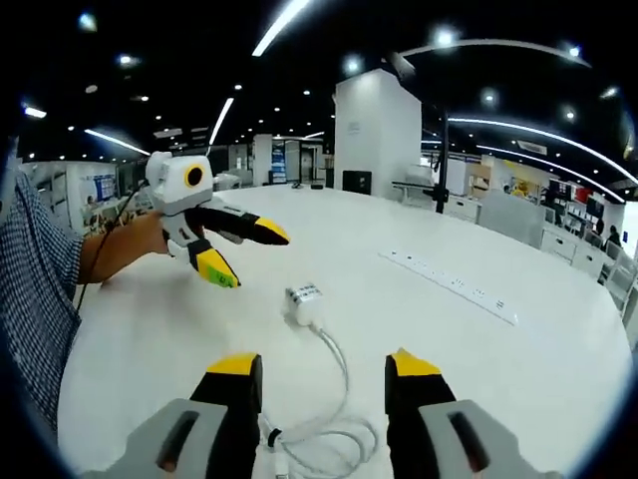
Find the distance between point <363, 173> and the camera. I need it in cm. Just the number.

266

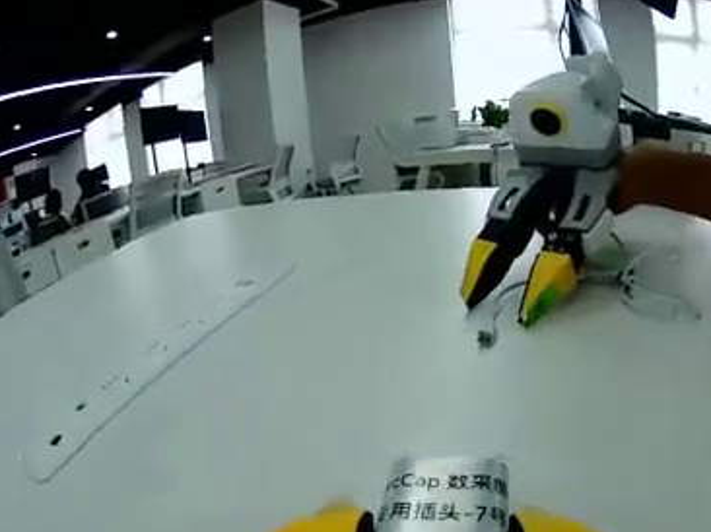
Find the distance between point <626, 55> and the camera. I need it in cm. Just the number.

321

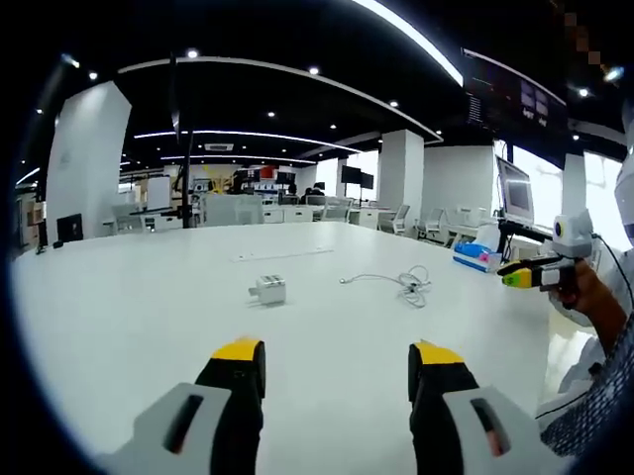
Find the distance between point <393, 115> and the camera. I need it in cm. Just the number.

355

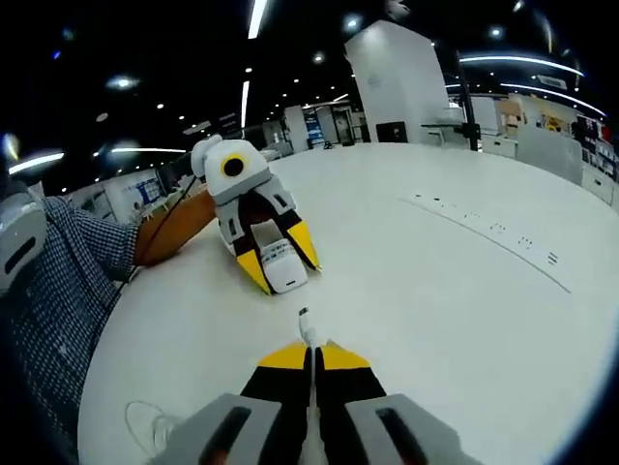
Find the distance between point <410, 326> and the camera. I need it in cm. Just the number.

13

